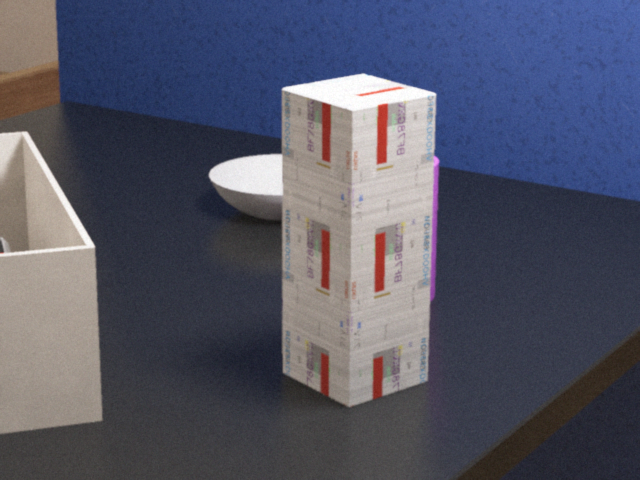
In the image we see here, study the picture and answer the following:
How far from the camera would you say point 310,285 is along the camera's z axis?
3.454ft

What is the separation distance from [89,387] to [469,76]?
673mm

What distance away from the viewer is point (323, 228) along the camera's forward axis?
3.375ft

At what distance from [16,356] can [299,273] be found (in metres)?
0.197

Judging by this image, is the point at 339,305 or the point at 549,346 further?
the point at 549,346

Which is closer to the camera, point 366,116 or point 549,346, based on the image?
point 366,116

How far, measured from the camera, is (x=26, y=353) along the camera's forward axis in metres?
0.995

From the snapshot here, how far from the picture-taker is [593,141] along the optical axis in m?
1.505

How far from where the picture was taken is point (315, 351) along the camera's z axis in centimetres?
106.3

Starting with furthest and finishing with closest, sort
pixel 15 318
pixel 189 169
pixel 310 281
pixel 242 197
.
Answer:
1. pixel 189 169
2. pixel 242 197
3. pixel 310 281
4. pixel 15 318

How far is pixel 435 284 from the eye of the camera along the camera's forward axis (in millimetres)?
1273

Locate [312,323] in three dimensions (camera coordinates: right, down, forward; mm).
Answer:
(-5, 56, 1059)

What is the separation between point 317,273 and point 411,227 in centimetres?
7.0

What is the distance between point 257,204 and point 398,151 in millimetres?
399

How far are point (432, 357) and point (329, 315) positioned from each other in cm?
11.9

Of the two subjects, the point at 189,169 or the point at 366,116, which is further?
the point at 189,169

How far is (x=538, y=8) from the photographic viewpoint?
59.02 inches

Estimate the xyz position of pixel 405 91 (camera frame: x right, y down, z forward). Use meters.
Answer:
(0.056, -0.097, 1.027)

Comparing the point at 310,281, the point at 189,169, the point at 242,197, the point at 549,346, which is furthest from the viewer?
the point at 189,169

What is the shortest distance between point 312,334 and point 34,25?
3938 mm

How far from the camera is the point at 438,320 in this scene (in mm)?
1198

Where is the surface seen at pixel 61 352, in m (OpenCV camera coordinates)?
(-0.165, 0.072, 1.002)

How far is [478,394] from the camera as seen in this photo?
1.068 meters
